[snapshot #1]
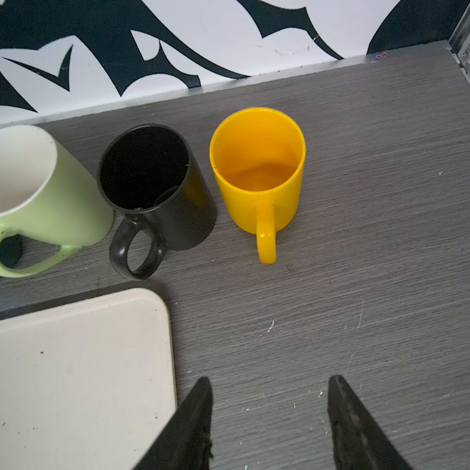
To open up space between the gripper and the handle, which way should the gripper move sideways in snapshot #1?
Right.

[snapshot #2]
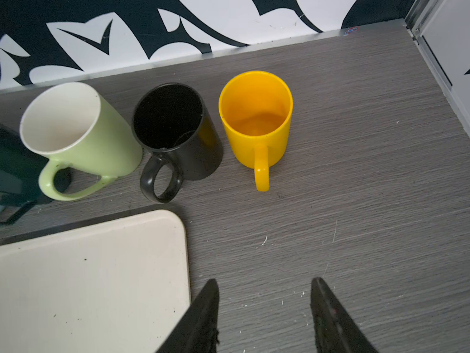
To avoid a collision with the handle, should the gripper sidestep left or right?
Right.

